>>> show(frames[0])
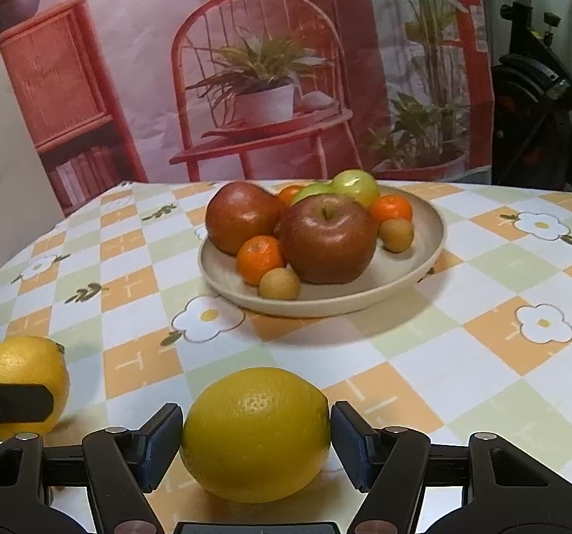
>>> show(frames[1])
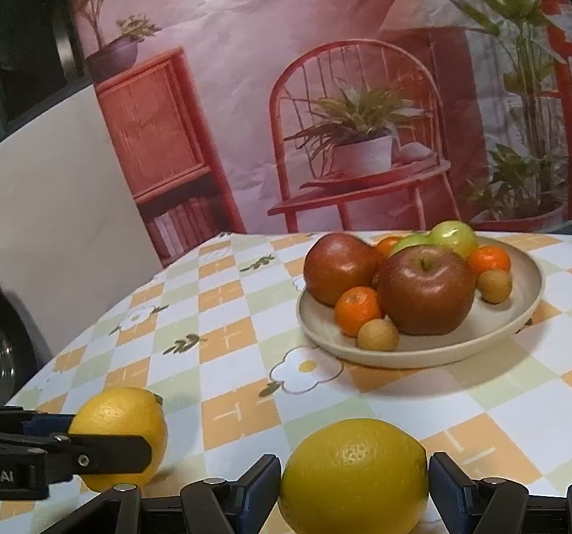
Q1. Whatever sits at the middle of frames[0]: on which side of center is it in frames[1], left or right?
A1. right

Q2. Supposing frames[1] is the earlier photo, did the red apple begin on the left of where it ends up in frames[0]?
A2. no

